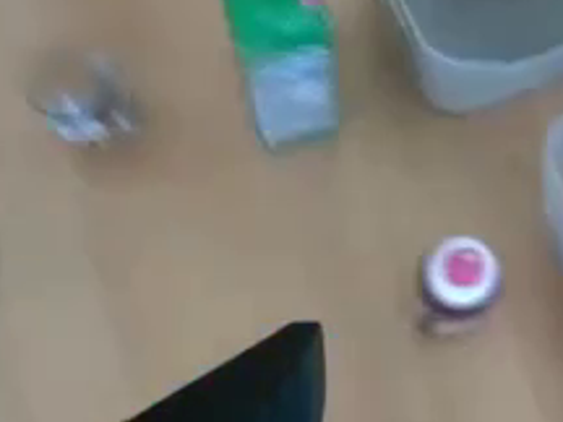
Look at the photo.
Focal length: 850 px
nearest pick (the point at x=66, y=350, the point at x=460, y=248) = the point at x=460, y=248
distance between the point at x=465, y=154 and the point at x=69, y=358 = 8.7 in
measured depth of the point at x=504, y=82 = 16.1 in
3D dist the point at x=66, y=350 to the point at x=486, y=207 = 8.7 in
